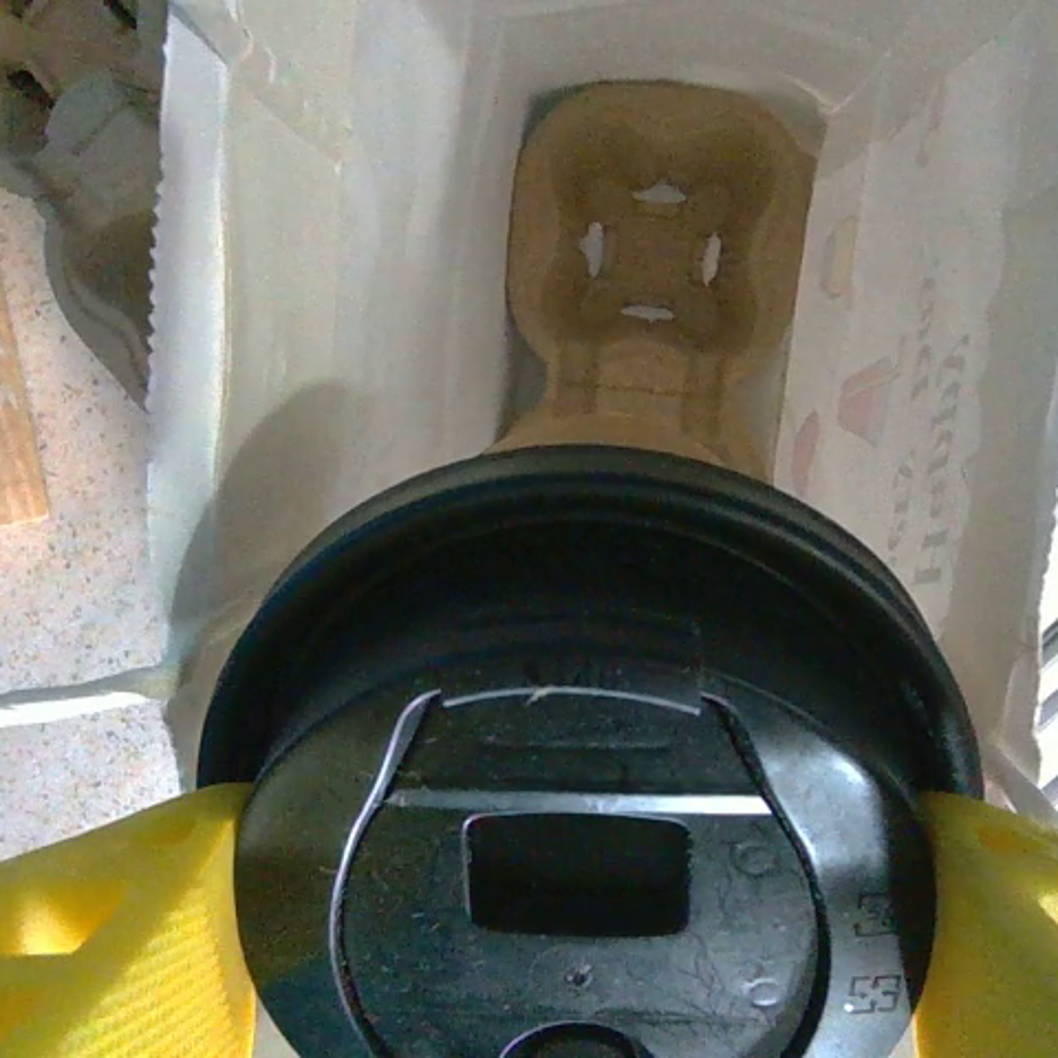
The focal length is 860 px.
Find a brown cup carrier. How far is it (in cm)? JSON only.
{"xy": [662, 197], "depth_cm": 33.4}
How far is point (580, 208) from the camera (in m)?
0.330
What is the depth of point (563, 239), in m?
0.321
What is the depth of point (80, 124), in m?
0.285
